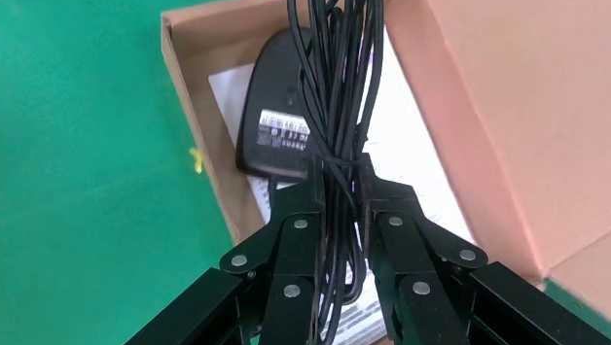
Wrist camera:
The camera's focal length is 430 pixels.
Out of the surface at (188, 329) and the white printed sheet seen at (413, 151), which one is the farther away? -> The white printed sheet seen at (413, 151).
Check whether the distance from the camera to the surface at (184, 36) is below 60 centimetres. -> Yes.
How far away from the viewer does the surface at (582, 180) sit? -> 30.3 centimetres.
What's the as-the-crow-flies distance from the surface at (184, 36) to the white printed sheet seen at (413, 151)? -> 18.5 centimetres.
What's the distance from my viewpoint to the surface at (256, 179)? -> 28.2 centimetres.
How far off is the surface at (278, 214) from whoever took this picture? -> 12.1 centimetres.
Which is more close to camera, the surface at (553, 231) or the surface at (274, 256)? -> The surface at (274, 256).
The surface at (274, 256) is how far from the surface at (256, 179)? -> 17.8 centimetres.
